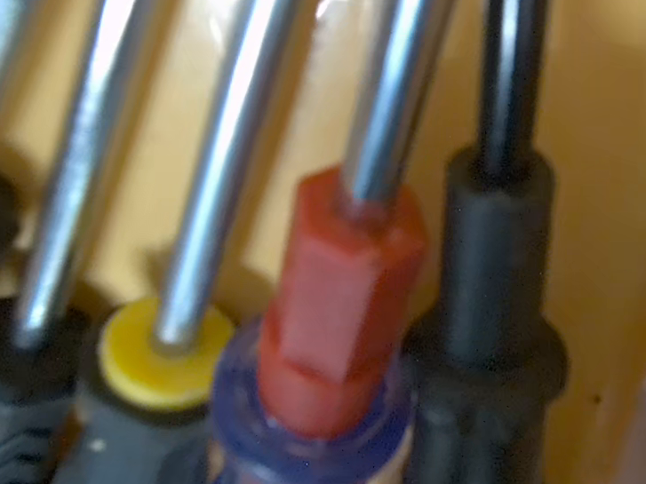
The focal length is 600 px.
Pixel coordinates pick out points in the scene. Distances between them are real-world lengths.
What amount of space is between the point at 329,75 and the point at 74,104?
0.103 feet

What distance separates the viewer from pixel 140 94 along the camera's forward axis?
8.4 centimetres

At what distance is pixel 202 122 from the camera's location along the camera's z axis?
0.272 feet

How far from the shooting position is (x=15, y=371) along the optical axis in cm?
9.8

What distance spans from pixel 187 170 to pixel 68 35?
0.066 feet

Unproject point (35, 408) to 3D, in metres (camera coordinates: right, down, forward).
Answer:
(-0.039, 0.022, 0.099)

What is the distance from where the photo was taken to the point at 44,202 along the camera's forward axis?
0.09 m

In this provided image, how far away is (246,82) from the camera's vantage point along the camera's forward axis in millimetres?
72

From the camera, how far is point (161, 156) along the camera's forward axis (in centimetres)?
8.7

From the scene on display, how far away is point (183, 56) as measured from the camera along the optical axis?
0.262ft

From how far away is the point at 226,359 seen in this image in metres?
0.08

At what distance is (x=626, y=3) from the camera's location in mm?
60

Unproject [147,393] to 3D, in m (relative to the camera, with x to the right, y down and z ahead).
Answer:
(-0.022, 0.019, 0.090)

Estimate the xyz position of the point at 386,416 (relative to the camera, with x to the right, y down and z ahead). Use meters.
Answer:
(0.009, 0.021, 0.078)
